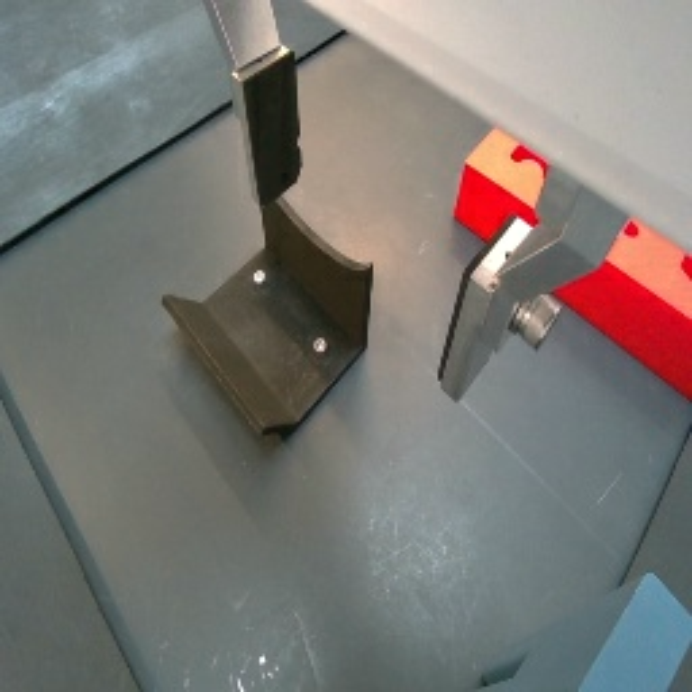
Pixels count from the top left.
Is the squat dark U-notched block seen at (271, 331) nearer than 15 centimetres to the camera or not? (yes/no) no
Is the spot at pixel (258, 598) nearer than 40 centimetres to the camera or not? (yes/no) yes
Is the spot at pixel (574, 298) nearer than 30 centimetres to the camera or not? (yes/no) no
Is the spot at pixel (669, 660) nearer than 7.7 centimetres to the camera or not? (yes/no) no
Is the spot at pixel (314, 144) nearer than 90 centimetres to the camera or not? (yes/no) yes
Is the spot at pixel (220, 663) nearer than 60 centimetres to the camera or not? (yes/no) yes
